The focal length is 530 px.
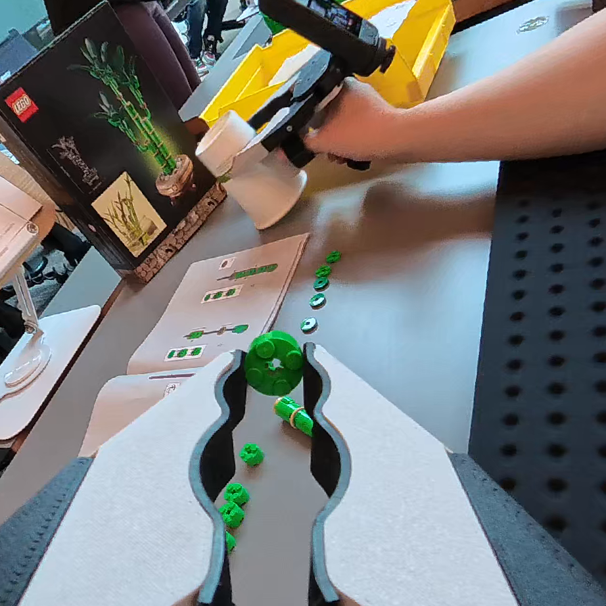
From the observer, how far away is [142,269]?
2.357 feet

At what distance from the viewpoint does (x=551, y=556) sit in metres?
0.072

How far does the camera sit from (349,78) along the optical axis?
1.898 feet

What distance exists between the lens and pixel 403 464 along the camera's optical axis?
9.0cm

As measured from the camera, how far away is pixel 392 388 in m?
0.395

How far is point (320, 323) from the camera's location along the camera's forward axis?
1.618 ft

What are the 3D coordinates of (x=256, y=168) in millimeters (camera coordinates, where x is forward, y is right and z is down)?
(628, -55, -141)

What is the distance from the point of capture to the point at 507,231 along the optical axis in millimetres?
439

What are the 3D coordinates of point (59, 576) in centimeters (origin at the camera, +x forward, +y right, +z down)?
(6.6, -3.4, 3.8)

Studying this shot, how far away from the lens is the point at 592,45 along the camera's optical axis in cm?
41.9

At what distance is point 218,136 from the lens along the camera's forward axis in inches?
24.13

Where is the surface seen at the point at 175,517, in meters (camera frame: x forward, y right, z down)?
(0.077, -0.020, 0.034)
